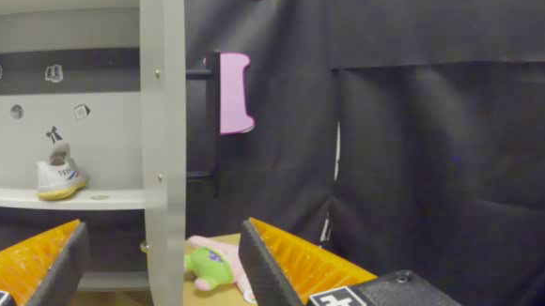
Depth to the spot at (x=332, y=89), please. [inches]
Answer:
45.7 in
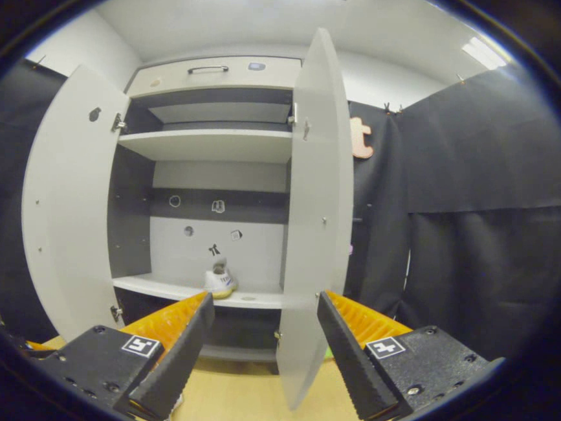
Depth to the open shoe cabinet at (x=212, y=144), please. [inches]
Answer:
20.7 in
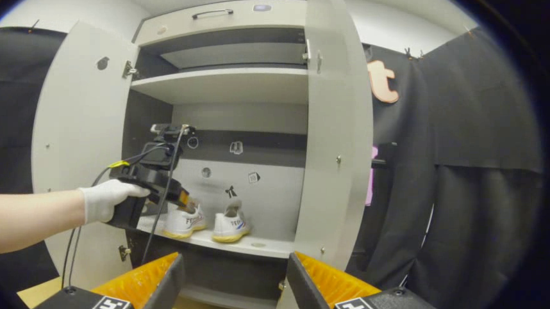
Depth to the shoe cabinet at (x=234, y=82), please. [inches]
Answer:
19.7 in
